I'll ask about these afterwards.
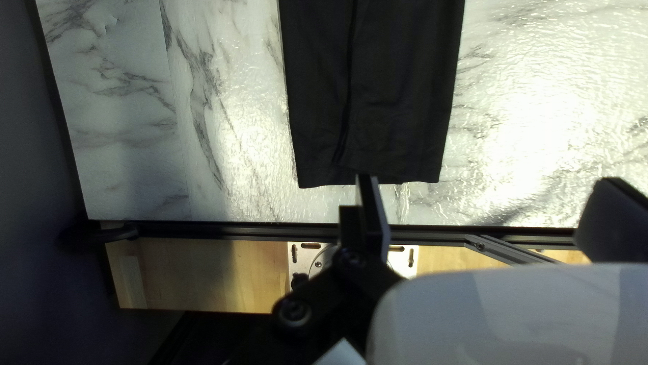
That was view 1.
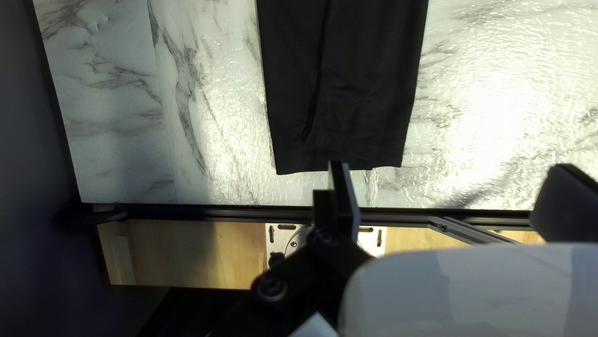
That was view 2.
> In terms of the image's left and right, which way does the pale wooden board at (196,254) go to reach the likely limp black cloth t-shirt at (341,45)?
Right.
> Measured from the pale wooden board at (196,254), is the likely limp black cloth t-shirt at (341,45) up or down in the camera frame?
Up.
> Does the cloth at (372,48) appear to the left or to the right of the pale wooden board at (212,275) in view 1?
Right.
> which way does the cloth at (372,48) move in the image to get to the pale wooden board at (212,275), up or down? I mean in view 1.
Down.
